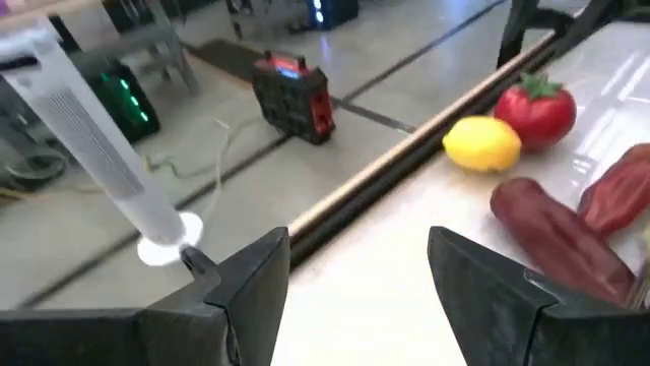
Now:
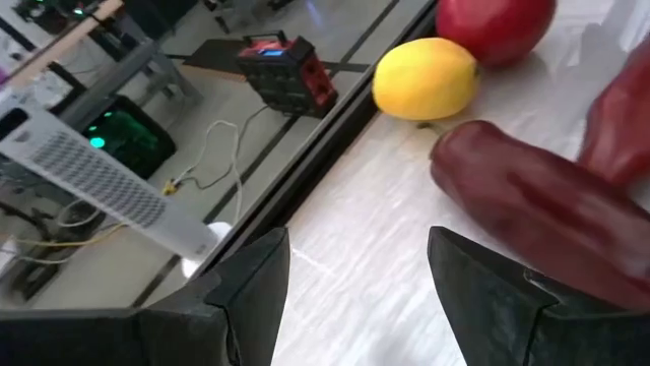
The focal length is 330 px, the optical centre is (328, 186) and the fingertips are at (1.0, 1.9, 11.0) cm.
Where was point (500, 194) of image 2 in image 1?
[537, 225]
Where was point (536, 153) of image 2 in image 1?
[560, 205]
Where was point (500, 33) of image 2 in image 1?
[538, 130]
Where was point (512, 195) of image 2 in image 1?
[545, 227]
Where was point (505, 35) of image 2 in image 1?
[540, 132]
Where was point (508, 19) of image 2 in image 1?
[544, 123]
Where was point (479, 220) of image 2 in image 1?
[517, 238]
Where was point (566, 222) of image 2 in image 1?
[573, 248]
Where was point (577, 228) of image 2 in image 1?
[579, 253]
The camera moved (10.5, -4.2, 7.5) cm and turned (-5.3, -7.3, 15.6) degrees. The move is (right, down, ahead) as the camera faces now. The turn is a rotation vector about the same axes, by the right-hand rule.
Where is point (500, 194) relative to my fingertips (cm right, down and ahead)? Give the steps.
Same point in image 1: (537, 225)
Lens distortion: small
Corrected for the turn = (537, 225) rotated by (5.3, 7.3, -15.6) degrees = (600, 128)
Disparity in x = 600 - 500 = 100 px
Pixels from centre = 600 - 328 = 272 px
Depth = (focal length · move right - pixels from centre · move ahead) / disparity = (330 · 10.5 - 272 · 7.5) / 100 = (3465 - 2040) / 100 = 1425 / 100 = 14.2 cm
Right of the camera = (x - centre x) · depth / focal length = (500 - 328) · 14.2 / 330 = 7.4 cm
Down from the camera = (y - centre y) · depth / focal length = (194 - 186) · 14.2 / 330 = 0.3 cm
From the fingertips = (right, down, depth) - fingertips = (7.4, 0.3, 14.2) - (1.0, 1.9, 11.0) = (6.4, -1.6, 3.2) cm
If I closed now, would that point be between the fingertips? no
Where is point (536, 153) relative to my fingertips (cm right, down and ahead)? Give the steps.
Same point in image 1: (560, 205)
Lens distortion: small
Corrected for the turn = (560, 205) rotated by (5.3, 7.3, -15.6) degrees = (623, 99)
Disparity in x = 623 - 536 = 87 px
Pixels from centre = 623 - 328 = 295 px
Depth = (focal length · move right - pixels from centre · move ahead) / disparity = (330 · 10.5 - 295 · 7.5) / 87 = (3465 - 2212.5) / 87 = 1252.5 / 87 = 14.4 cm
Right of the camera = (x - centre x) · depth / focal length = (536 - 328) · 14.4 / 330 = 9.1 cm
Down from the camera = (y - centre y) · depth / focal length = (153 - 186) · 14.4 / 330 = -1.4 cm
From the fingertips = (right, down, depth) - fingertips = (9.1, -1.4, 14.4) - (1.0, 1.9, 11.0) = (8.1, -3.3, 3.4) cm
If I closed now, would that point be between the fingertips? no
